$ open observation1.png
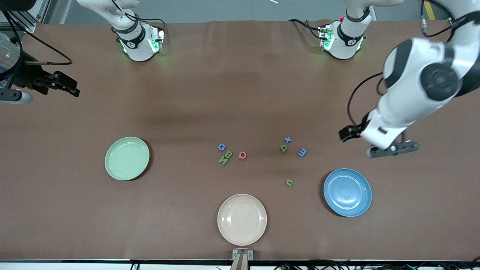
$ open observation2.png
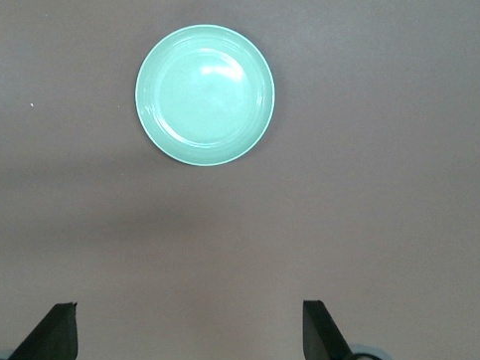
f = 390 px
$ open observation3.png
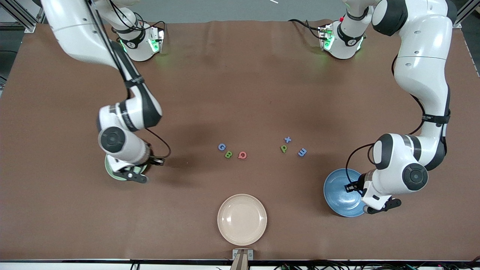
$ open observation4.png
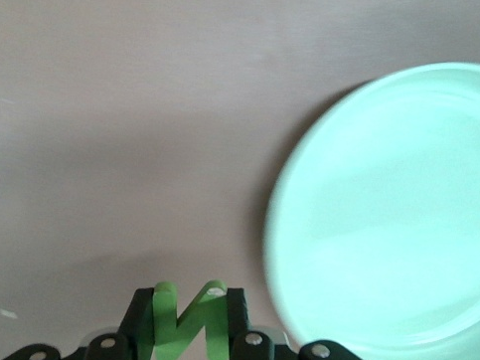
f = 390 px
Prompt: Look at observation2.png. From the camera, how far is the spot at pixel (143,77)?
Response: 538 millimeters

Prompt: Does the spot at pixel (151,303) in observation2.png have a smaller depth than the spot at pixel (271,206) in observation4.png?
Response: no

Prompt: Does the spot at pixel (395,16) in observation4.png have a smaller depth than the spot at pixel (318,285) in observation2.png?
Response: yes

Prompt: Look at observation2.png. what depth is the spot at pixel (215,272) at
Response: 632 millimeters

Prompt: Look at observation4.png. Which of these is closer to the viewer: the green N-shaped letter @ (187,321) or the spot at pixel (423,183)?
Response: the green N-shaped letter @ (187,321)

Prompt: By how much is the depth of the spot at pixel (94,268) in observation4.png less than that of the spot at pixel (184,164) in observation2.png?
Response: 357 millimeters

